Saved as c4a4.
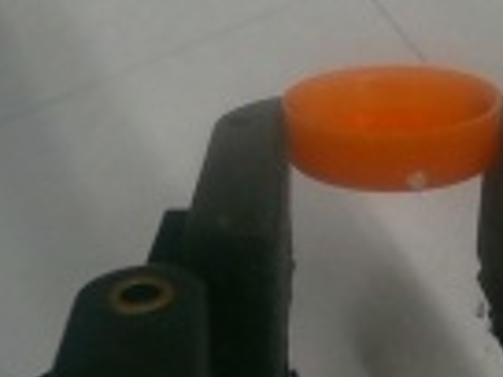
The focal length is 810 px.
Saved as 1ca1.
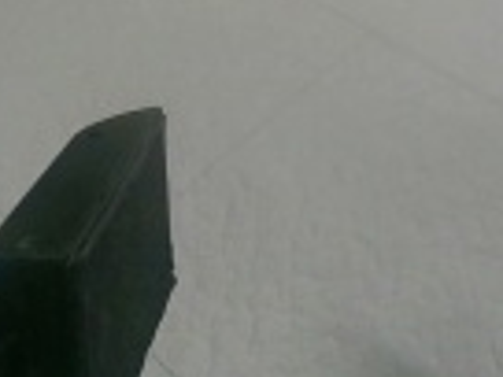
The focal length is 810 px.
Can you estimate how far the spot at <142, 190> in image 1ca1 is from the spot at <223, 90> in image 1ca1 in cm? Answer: 10.0 cm.
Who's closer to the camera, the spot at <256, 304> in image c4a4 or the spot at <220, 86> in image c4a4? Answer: The spot at <256, 304> in image c4a4.
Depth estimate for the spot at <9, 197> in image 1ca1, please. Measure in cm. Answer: 17.1 cm.
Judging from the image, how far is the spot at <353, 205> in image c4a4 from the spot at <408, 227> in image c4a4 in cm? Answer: 1.0 cm.
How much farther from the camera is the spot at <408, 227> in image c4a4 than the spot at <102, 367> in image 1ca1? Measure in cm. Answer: 5.8 cm.
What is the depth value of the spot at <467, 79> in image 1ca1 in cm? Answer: 18.2 cm.
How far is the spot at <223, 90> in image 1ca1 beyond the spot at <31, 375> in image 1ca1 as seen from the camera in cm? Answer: 11.3 cm.
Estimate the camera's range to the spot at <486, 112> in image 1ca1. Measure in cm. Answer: 17.5 cm.
